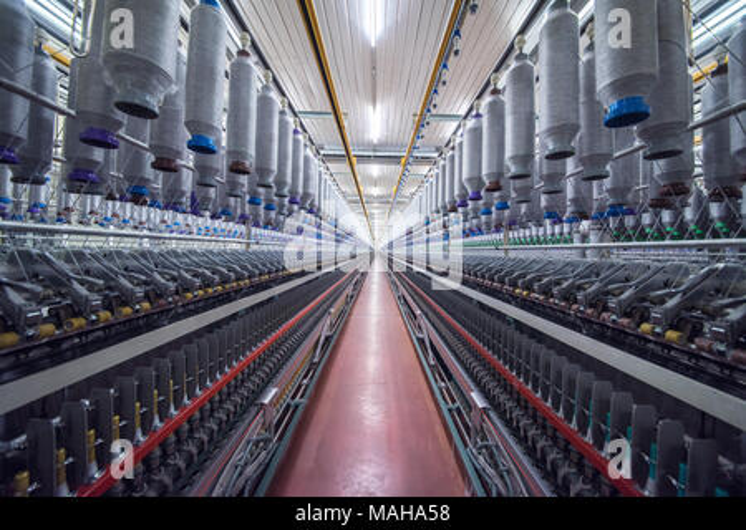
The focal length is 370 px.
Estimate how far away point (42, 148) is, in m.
0.79
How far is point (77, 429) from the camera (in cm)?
61.7
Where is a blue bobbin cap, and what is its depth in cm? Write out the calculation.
Location: (627, 113)
Opposite edges: (604, 121), (647, 105)
Apparent span = √((647 - 604)² + (121 - 105)²) = 46 px
True span ≈ 7.5 cm
Depth = focal length · true span / apparent span = 370 · 7.5 / 46 = 60.3 cm
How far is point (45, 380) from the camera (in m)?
0.60
